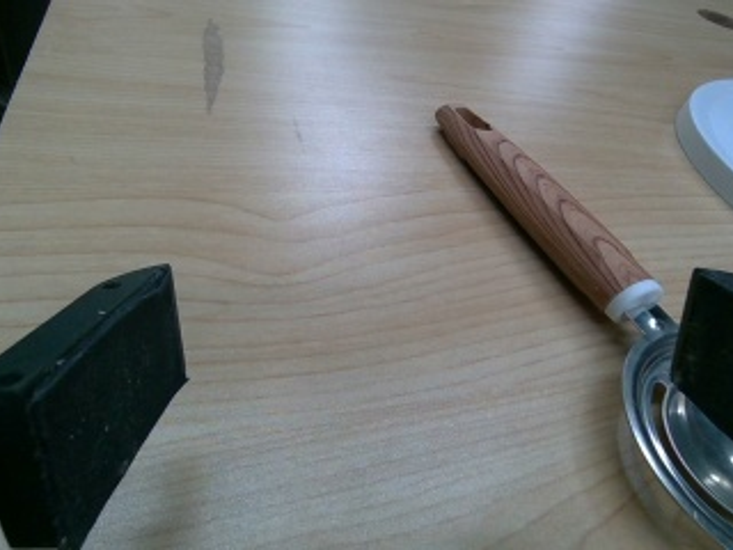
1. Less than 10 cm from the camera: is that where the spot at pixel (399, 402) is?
no
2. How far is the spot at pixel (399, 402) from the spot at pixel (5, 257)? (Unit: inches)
4.6 in
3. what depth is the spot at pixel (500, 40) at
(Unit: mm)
319 mm
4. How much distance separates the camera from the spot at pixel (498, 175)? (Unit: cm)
19.2 cm
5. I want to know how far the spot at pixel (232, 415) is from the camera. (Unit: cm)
12.2 cm
